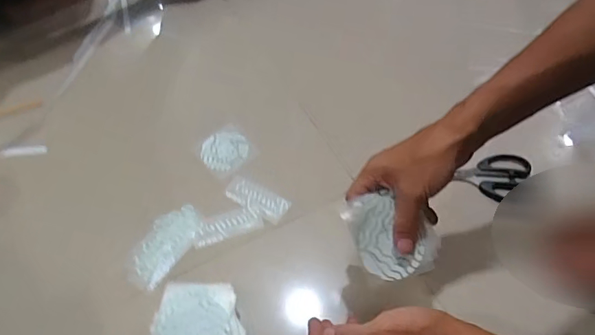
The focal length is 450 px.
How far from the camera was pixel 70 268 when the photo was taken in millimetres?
576

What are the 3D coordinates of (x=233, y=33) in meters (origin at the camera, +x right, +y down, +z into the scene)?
(-0.132, -0.282, 0.935)

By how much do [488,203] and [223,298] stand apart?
35.8 centimetres

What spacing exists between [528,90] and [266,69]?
2.242ft

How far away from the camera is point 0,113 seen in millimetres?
718

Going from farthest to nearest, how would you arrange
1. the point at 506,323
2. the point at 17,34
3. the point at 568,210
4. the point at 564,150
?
the point at 17,34
the point at 564,150
the point at 568,210
the point at 506,323

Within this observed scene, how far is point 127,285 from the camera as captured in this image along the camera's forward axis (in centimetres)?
55.8

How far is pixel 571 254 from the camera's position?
0.530m

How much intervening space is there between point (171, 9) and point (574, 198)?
744 mm

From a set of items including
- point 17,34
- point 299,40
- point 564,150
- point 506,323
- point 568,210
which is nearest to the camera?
point 506,323

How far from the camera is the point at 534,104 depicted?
415 mm

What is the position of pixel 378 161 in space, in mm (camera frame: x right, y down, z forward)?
(84, -7, 454)

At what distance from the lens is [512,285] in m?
0.537

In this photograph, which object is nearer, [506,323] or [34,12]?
[506,323]

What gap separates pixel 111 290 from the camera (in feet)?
1.822

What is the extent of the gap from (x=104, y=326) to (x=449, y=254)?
0.414m

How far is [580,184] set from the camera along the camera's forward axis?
1.991 ft

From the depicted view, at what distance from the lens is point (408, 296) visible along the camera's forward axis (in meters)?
0.536

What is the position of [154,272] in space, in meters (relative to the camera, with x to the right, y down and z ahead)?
(-0.168, 0.122, 0.560)

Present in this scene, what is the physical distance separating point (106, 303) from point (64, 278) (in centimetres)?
6.6

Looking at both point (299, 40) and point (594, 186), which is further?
point (299, 40)

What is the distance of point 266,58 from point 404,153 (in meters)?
0.631
